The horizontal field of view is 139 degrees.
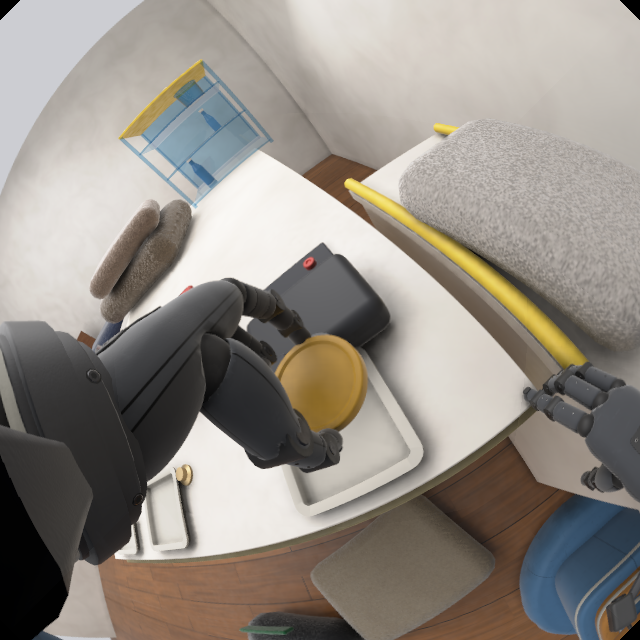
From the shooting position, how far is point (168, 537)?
1.127ft

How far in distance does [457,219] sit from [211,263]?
0.719 meters

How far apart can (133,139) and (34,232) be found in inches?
68.28

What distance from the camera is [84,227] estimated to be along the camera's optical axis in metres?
2.053

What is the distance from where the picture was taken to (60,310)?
245.4 cm

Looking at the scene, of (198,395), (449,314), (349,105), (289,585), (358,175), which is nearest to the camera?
(198,395)

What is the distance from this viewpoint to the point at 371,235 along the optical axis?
449 mm

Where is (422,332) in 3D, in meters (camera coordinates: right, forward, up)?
(0.128, 0.314, -0.016)

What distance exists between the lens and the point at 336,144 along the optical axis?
2306 mm

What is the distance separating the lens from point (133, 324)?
0.075 m

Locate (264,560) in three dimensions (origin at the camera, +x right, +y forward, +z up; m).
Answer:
(-0.278, 0.914, -1.205)

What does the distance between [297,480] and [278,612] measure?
119.5cm

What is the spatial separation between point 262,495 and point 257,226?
2.218 feet

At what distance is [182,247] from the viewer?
111.7 cm

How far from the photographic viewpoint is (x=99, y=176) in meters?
1.809

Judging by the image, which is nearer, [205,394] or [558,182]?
[205,394]

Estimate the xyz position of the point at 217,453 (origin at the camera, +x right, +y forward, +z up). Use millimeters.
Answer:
(-177, 392, -230)

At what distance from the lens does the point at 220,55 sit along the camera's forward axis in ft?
4.941

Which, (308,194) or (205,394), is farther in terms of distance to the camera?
(308,194)

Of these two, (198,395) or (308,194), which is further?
(308,194)

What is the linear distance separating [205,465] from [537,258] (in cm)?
57.5

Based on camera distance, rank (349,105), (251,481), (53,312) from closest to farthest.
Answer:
(251,481)
(349,105)
(53,312)

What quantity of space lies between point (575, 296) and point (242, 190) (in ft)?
3.878
